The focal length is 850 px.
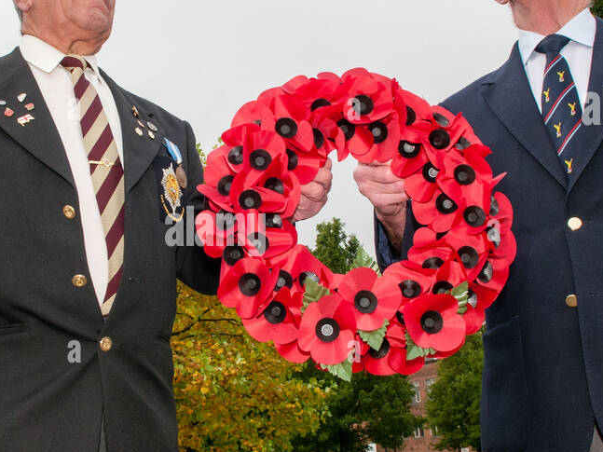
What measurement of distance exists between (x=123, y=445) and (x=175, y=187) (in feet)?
3.49

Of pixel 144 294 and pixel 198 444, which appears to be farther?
pixel 198 444

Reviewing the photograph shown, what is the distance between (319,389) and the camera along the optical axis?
22.4 m

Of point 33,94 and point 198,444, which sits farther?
point 198,444

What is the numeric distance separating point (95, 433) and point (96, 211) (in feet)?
2.56

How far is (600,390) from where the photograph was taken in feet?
9.26

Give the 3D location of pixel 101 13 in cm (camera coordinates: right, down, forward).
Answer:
(-76, -80, 321)

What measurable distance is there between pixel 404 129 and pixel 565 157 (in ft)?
1.90

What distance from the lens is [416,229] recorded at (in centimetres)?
333

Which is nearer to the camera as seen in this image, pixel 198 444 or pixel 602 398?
pixel 602 398

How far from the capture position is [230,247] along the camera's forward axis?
120 inches

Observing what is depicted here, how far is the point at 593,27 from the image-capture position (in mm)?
3461

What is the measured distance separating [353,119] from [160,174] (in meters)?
0.77

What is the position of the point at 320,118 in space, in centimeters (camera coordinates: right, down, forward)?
(7, -41, 334)

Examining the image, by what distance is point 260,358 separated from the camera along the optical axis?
21193 millimetres

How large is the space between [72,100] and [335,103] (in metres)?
1.00

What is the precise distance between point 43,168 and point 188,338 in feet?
57.4

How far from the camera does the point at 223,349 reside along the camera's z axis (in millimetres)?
19148

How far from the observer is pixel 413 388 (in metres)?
39.0

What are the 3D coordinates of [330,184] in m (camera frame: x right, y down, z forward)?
(0.11, -0.16, 3.36)

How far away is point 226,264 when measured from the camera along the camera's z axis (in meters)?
3.07
